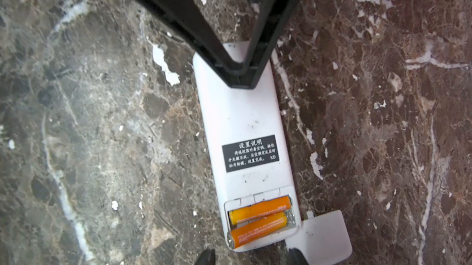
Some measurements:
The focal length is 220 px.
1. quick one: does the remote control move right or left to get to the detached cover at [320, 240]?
right
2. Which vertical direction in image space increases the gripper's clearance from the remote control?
down
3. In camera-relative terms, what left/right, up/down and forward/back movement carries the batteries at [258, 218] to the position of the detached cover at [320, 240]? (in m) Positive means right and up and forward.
(+0.048, -0.021, +0.016)
